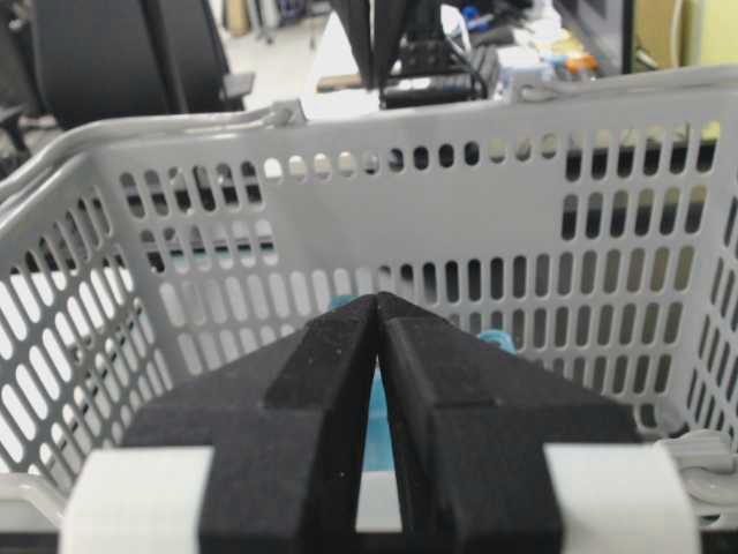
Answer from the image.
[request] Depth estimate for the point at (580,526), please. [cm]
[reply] 7.7
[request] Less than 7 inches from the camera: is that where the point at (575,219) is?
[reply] no
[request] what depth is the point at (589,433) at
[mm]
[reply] 79
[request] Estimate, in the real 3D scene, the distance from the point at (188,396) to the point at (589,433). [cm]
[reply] 4.5
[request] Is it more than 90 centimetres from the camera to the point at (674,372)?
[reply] no
